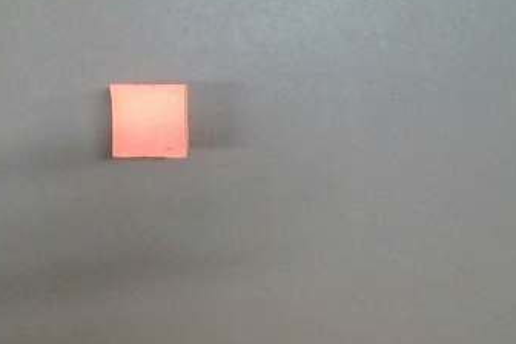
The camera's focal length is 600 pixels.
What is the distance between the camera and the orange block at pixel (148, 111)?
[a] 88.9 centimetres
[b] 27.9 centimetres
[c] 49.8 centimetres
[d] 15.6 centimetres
[c] 49.8 centimetres

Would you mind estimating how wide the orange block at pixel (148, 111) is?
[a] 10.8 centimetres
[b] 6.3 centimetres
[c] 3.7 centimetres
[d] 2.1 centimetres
[b] 6.3 centimetres

